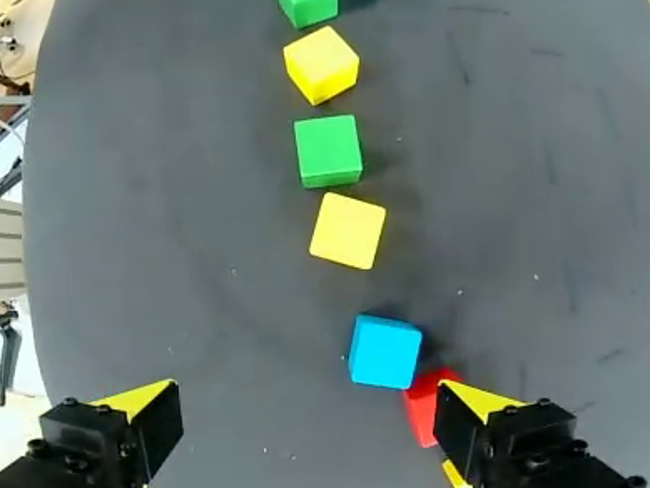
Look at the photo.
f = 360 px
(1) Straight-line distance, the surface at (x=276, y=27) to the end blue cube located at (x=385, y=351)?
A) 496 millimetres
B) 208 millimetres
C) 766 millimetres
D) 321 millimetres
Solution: B
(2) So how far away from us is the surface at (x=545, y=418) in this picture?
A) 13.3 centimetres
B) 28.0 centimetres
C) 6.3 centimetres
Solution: C
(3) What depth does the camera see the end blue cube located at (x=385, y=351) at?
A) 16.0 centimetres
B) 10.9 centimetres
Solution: A
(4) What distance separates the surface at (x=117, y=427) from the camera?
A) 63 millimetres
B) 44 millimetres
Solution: A
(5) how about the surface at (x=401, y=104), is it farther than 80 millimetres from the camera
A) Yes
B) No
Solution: A
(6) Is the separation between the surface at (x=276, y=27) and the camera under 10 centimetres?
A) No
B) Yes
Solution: A
